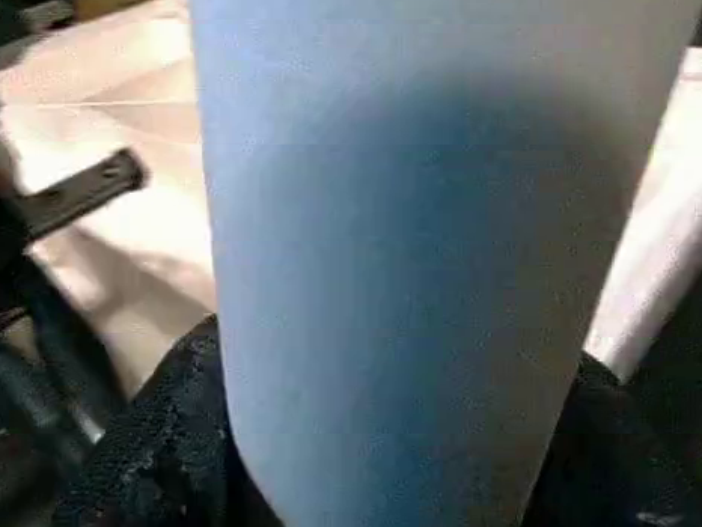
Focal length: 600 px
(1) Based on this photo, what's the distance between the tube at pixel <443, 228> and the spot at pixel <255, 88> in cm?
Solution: 2.1
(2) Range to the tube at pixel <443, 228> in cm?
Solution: 5.3
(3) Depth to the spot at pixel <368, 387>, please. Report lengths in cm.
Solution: 6.1
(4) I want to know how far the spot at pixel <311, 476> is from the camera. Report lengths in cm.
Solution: 6.7
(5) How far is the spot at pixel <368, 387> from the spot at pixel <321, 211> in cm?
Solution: 1.9
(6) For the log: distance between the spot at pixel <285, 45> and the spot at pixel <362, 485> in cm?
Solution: 4.6
